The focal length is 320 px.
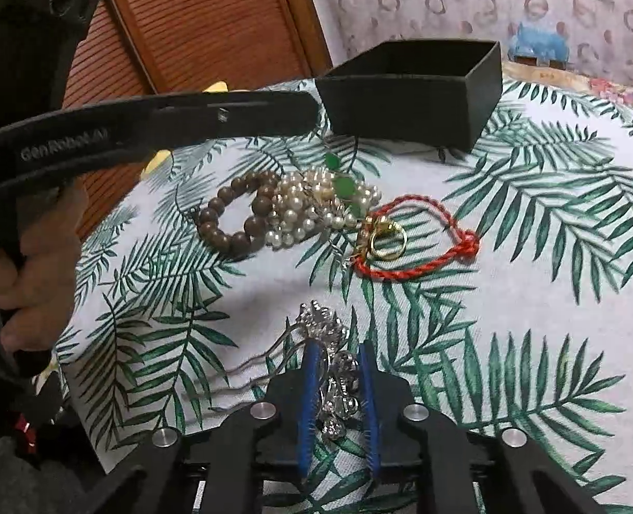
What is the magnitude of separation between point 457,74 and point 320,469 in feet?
1.10

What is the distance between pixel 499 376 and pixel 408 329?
46 mm

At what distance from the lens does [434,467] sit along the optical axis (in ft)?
0.18

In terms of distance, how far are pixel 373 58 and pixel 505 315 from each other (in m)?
0.28

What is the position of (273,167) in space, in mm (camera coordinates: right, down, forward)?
(-38, -78, 272)

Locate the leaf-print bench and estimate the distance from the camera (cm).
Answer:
(575, 258), 12.2 cm

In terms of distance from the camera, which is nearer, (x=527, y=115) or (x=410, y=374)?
(x=410, y=374)

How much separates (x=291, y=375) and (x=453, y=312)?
78mm

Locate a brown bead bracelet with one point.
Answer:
(231, 216)

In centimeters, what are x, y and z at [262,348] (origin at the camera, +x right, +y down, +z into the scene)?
(-2.7, 4.6, 15.4)

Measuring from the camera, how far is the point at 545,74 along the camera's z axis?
34.16 inches

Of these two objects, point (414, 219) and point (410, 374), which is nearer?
point (410, 374)

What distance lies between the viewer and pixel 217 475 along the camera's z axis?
0.06 metres

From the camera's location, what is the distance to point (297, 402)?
0.281ft

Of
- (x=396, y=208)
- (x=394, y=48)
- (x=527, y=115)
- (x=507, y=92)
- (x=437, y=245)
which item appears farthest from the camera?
(x=394, y=48)

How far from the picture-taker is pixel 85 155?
67 millimetres

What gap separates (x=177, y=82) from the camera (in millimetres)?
871

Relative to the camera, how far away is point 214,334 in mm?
171

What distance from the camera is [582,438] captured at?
2.90 inches
